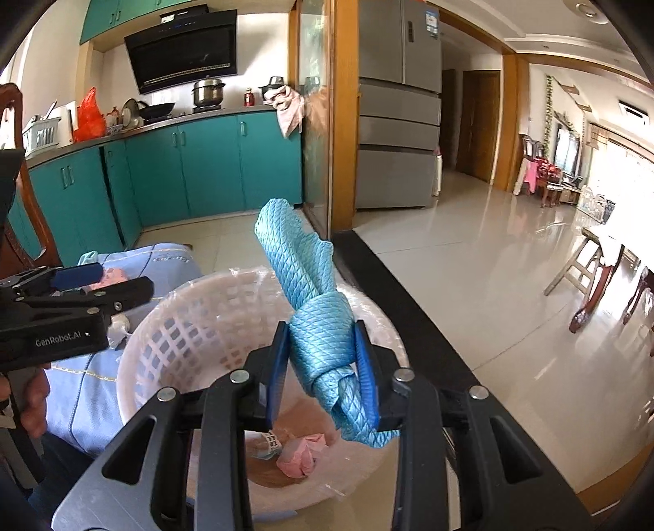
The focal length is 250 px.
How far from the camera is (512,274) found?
1.242 m

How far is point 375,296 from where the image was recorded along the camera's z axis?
101.7 centimetres

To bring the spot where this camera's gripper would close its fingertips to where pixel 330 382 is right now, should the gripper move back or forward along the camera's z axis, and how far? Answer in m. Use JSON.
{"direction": "back", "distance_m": 0.035}

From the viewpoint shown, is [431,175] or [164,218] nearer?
[164,218]

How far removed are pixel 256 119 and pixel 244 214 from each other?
0.698 m

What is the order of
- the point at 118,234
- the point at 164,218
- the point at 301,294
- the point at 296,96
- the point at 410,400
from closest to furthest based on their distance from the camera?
the point at 410,400 → the point at 301,294 → the point at 118,234 → the point at 296,96 → the point at 164,218

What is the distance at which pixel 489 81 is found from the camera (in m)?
2.658

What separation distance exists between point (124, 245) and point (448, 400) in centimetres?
178.7

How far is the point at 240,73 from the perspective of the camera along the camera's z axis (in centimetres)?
158.1

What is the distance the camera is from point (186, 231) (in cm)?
155.9

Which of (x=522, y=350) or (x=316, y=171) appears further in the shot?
(x=316, y=171)

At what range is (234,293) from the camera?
31.3 centimetres

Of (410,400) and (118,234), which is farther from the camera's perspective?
(118,234)

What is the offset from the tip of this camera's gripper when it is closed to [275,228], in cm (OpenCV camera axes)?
(-3.0, -5.9, 1.8)

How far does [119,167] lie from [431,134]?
224.0 cm

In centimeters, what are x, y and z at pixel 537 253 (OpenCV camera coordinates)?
(169.9, -9.2, 146.9)

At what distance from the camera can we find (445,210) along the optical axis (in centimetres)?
207.1

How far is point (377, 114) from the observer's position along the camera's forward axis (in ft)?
4.806

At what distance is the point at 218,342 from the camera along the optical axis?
32.3 centimetres

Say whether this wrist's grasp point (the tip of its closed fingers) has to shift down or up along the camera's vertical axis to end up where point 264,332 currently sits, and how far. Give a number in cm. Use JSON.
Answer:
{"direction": "down", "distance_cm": 5.9}

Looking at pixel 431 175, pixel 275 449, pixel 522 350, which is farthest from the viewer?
pixel 431 175

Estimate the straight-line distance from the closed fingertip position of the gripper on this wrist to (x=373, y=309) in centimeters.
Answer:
14.7

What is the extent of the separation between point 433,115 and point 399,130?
350 millimetres

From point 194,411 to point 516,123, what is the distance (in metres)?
4.413

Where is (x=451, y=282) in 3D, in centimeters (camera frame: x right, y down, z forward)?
(65.5, 9.0, 117.3)

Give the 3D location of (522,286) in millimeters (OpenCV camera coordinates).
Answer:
(1175, 123, 1142)

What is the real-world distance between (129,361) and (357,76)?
145.9 cm
